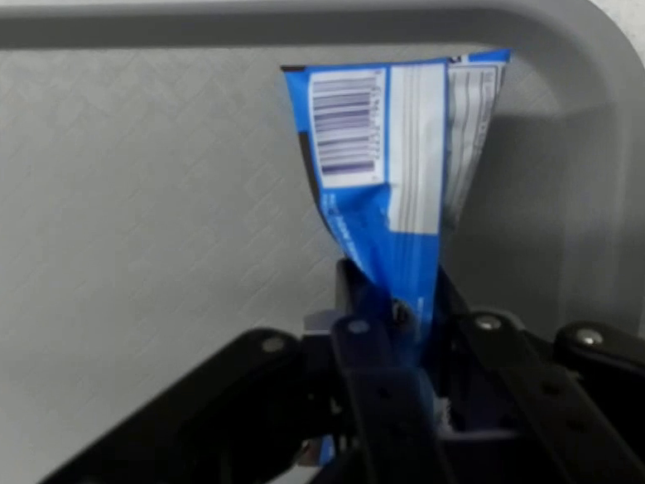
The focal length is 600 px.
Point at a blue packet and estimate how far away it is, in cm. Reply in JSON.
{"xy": [393, 118], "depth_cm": 13.7}
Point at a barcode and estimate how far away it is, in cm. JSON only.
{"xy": [345, 90], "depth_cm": 14.0}
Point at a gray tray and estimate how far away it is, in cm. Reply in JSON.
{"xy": [40, 219], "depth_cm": 22.4}
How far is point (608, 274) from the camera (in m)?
0.194
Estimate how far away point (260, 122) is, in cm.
20.9
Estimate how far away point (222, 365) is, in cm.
11.4
